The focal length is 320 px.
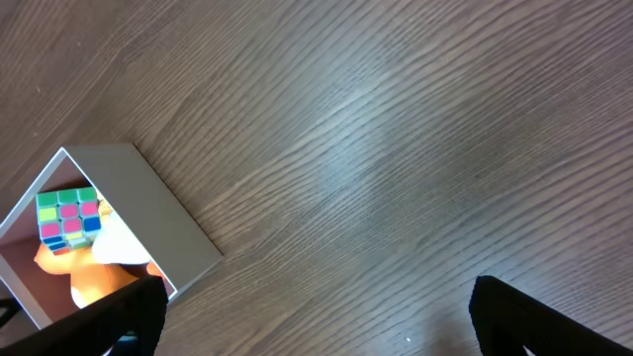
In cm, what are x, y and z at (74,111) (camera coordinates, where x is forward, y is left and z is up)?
(42.6, 32.0, 8.8)

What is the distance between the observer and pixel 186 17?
14.43 inches

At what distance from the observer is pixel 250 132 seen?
0.368 m

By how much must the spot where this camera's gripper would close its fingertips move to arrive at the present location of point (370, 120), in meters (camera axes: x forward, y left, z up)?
(0.239, -0.059, 0.094)

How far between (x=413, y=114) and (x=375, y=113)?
38 millimetres

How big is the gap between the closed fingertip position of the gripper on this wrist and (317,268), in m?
0.288

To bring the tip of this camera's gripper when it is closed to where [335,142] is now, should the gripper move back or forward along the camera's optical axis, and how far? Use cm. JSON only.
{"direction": "forward", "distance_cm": 25.1}

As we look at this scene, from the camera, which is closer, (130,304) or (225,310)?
(130,304)

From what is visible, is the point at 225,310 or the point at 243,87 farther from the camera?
the point at 225,310

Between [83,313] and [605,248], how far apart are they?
40.0 centimetres

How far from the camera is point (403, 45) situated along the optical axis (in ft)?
1.036

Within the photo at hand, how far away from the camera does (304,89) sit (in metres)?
0.346

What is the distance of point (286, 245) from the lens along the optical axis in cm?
37.9

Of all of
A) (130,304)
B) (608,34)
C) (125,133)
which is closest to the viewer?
(130,304)

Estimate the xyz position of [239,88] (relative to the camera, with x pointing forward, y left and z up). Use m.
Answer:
(0.364, 0.084, 0.100)

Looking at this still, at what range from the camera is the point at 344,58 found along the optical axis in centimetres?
33.1

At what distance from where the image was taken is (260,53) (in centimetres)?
35.2

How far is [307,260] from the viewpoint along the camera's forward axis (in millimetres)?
375

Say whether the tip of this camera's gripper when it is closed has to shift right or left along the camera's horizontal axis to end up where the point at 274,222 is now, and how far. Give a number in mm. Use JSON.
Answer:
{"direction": "left", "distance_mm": 46}

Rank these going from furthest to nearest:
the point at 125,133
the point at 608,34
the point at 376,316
the point at 125,133
the point at 376,316
the point at 608,34

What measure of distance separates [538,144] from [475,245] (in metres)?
0.114

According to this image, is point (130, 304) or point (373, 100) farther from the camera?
point (373, 100)

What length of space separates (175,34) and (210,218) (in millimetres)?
222

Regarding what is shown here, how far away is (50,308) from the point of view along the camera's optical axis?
39.3 centimetres

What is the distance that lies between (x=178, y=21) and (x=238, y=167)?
0.183m

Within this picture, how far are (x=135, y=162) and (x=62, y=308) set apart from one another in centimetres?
20.7

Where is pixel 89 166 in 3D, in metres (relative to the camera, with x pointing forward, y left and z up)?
(0.337, 0.238, 0.011)
